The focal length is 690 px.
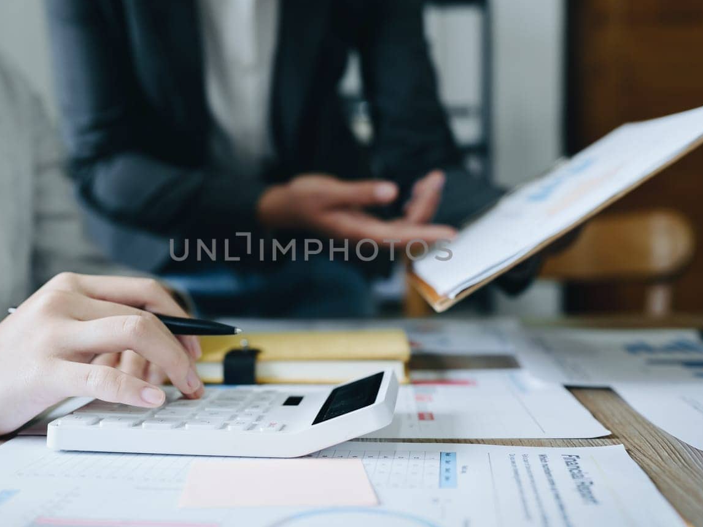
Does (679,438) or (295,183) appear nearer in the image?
(679,438)

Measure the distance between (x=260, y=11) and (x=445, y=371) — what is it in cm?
64

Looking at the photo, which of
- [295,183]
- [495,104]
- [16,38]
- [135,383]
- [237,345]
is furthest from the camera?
[495,104]

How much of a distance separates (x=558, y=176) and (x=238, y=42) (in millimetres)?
515

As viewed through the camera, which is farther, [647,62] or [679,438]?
[647,62]

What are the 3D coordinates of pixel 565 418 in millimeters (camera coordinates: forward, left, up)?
(449, -135, -99)

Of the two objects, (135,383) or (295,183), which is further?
(295,183)

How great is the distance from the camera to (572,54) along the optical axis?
1791mm

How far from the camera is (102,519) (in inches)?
11.5

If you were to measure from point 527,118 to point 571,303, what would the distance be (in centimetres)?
50

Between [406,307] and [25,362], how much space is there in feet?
3.05

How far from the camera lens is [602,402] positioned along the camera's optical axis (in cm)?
49

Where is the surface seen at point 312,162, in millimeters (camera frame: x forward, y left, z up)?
(1014, 59, 150)

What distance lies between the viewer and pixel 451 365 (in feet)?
2.01

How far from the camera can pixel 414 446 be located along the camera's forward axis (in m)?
0.39

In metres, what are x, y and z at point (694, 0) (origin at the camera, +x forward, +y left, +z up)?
(1.74, -0.84, 0.65)

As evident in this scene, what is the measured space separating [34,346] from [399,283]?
1.18 m

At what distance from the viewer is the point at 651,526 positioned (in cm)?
29

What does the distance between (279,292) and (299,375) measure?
0.48m

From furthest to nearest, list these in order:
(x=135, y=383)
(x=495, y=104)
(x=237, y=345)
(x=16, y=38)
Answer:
1. (x=495, y=104)
2. (x=16, y=38)
3. (x=237, y=345)
4. (x=135, y=383)

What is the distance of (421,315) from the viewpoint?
1.23 metres

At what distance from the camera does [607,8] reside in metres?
1.75

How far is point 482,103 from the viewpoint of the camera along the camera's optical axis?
67.5 inches
